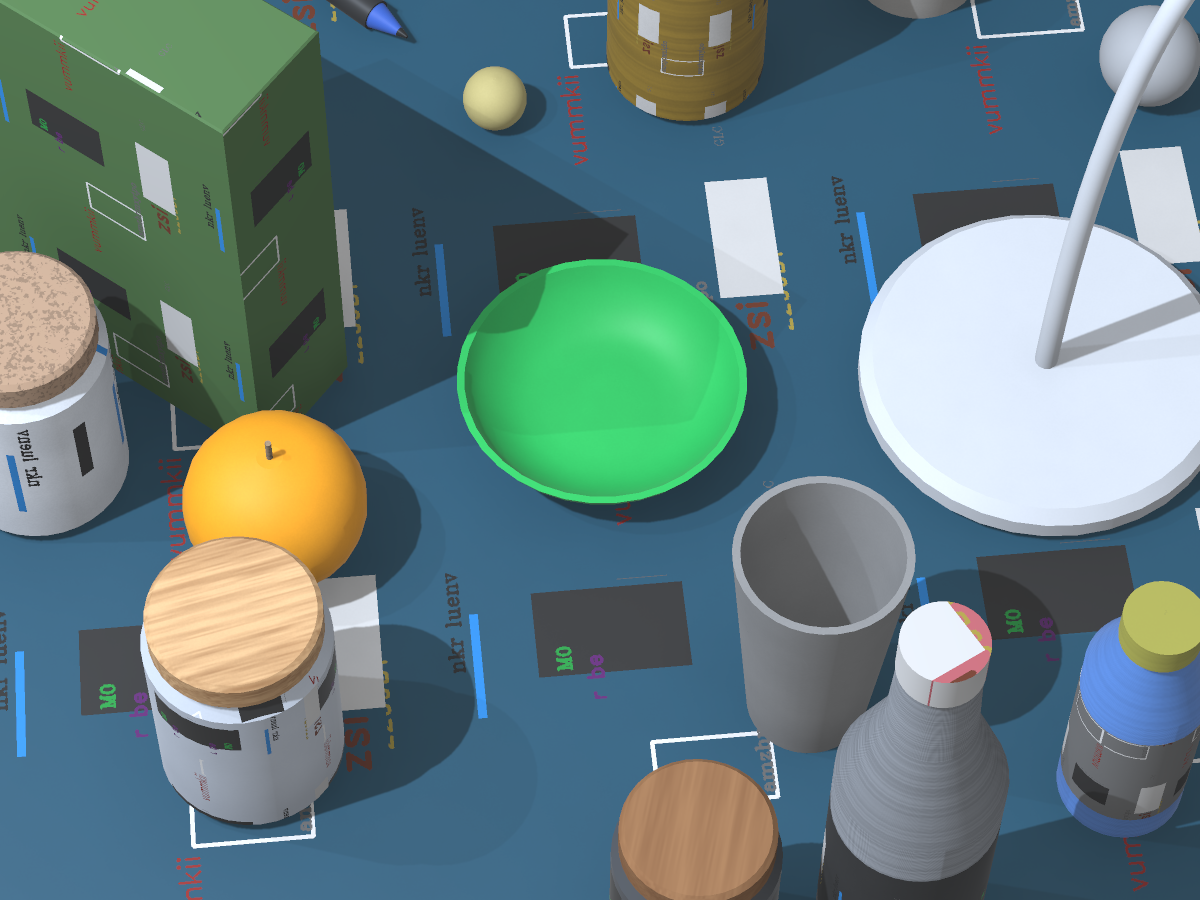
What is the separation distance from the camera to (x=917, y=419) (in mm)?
1511

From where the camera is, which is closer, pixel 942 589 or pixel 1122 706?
pixel 1122 706

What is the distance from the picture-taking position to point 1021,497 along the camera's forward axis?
149.2 centimetres

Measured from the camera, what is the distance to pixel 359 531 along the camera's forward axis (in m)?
1.464

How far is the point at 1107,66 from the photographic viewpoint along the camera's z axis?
5.237ft

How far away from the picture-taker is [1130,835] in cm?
143.3

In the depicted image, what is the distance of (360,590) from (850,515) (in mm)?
210

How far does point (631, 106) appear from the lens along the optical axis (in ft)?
5.295

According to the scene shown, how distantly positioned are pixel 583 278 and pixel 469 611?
0.153 meters

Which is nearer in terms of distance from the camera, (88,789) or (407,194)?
(88,789)

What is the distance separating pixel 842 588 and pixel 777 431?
0.374ft

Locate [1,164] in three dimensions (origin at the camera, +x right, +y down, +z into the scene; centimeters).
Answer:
(-23.1, -11.0, 146.2)

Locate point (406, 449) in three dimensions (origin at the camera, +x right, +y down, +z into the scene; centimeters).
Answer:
(-7.8, 0.0, 152.3)

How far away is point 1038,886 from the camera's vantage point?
1.424 metres

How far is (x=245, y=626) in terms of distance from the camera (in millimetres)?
1355

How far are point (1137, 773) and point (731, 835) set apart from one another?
168 mm

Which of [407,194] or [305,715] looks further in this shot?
[407,194]
